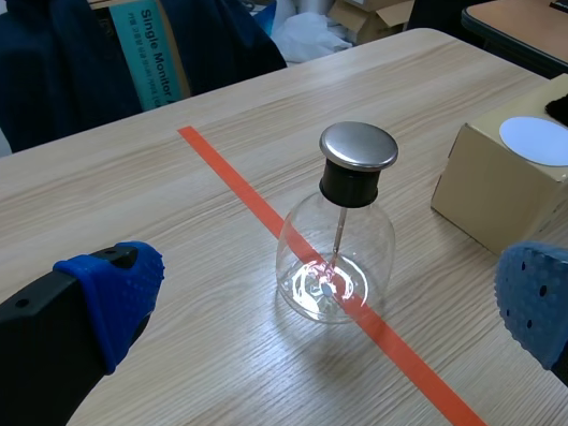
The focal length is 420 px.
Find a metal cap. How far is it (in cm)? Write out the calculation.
Location: (361, 147)
Opposite edges: (320, 139), (397, 153)
Span in pixels = sqrt((397 - 320)^2 + (153 - 139)^2) = 78 px
True span: about 4.8 cm
Distance = focal length * true span / span in pixels = 420 * 4.8 / 78 = 25.8 cm
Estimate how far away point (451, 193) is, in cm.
41.8
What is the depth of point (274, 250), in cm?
40.2
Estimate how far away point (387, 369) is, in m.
0.33
